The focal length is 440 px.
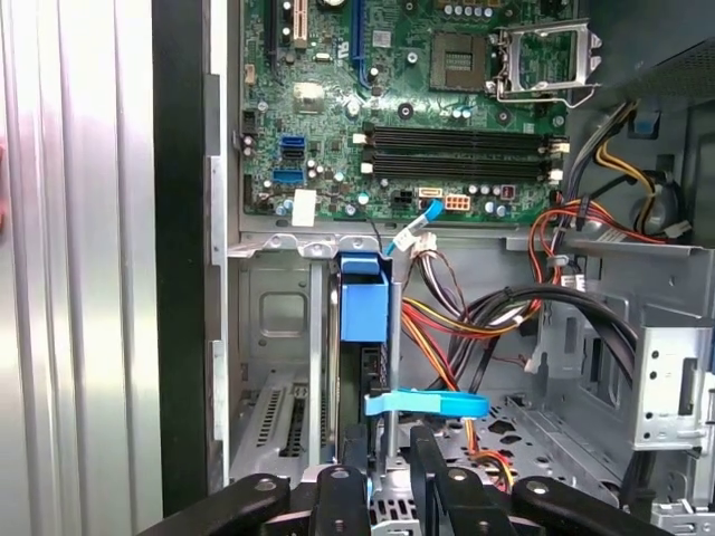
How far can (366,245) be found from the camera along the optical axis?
19.5cm

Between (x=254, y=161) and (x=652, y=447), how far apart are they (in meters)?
0.298

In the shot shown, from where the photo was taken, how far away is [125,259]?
343 mm

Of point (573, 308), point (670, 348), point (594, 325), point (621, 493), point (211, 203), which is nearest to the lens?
point (211, 203)

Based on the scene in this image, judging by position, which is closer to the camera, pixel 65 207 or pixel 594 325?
pixel 594 325

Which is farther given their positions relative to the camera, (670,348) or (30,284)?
(30,284)

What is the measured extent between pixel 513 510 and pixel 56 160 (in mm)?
378

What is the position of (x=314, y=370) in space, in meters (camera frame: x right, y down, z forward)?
(-0.020, 0.045, 0.205)

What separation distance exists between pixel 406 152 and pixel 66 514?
40.2 cm

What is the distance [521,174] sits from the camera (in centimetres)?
33.4

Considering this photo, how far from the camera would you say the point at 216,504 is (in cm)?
9.9

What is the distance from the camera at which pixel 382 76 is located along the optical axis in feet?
1.072

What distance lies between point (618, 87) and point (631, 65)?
0.070ft

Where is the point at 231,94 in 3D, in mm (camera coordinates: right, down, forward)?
(-85, -122, 298)

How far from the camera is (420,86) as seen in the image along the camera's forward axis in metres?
0.329

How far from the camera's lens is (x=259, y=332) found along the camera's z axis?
0.353m

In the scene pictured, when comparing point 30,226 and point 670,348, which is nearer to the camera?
point 670,348

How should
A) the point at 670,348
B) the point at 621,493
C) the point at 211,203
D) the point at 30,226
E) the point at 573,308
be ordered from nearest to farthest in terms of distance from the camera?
the point at 211,203 < the point at 670,348 < the point at 621,493 < the point at 573,308 < the point at 30,226

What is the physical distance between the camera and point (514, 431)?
12.62 inches

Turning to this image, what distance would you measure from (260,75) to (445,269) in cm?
20.2

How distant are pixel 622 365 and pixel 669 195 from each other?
192 mm

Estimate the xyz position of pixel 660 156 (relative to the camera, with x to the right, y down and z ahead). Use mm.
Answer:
(248, -96, 357)

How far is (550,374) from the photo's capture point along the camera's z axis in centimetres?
31.5
